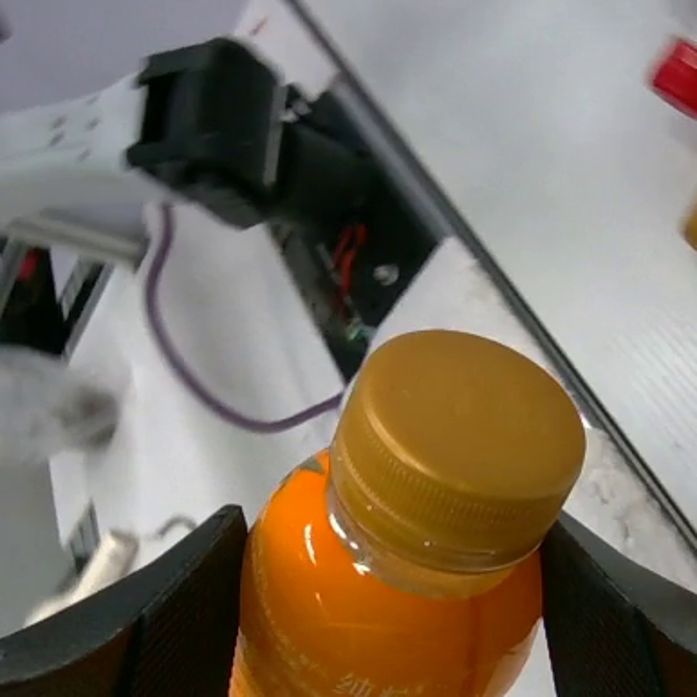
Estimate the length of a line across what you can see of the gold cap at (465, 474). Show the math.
Real size ≈ 3.5 cm
Edge pixels: (343, 406), (553, 523)
Size in the image = sqrt((553 - 343)^2 + (523 - 406)^2) = 240 px
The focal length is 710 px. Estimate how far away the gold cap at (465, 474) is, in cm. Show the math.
Distance from the camera = focal length * real size / size in the image = 710 * 3.5 / 240 = 10.4 cm
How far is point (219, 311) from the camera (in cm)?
60.4
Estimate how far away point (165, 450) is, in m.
0.66
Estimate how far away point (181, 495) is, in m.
0.62
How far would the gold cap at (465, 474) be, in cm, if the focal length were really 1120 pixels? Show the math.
Distance from the camera = focal length * real size / size in the image = 1120 * 3.5 / 240 = 16.3 cm
